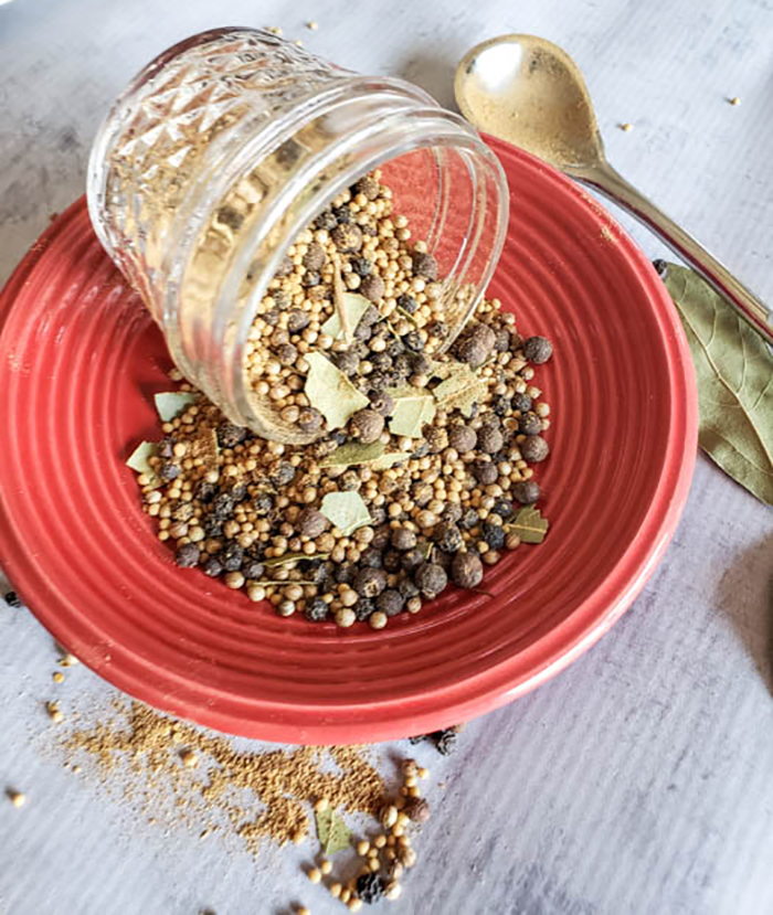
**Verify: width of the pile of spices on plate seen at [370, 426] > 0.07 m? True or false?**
true

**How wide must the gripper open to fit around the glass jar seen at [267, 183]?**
The glass jar seen at [267, 183]: about 0.075 m.

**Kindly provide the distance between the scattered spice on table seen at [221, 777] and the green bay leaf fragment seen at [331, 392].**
The distance is about 0.082 m.

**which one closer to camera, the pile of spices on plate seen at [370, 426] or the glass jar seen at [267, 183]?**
The glass jar is closer to the camera.

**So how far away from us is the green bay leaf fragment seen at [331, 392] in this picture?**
Looks like 0.255 m.

